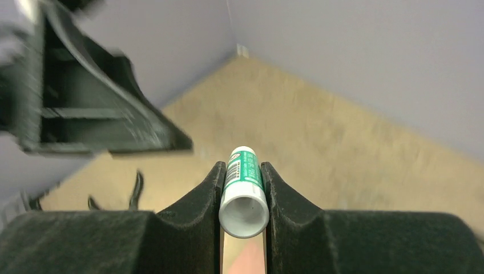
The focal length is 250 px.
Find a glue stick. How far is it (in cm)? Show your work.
Pixel: (244, 209)
Edges: (223, 192), (264, 192)
Size in the image = 264 - 223 = 41 px
Real size ≈ 1.8 cm
Distance = focal length · real size / size in the image = 250 · 1.8 / 41 = 11.0 cm
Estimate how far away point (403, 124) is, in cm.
55.3
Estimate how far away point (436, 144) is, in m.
0.514
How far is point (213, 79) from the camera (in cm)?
76.7
